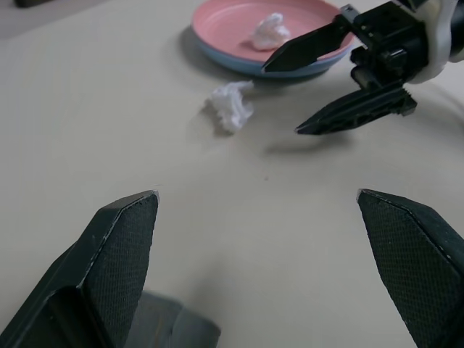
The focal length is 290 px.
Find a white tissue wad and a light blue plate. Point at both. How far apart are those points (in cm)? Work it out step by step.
White tissue wad: at (270, 30), depth ≈ 31.9 cm
Light blue plate: at (247, 66), depth ≈ 29.2 cm
Offset across the image ≈ 5.8 cm
Depth offset = 31.9 − 29.2 = 2.7 cm
Straight-line distance = √(offset across the image² + depth offset²) = √(5.8² + 2.7²) = 6.4 cm
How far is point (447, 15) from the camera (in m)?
0.186
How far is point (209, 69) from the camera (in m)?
0.316
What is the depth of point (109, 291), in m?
0.064
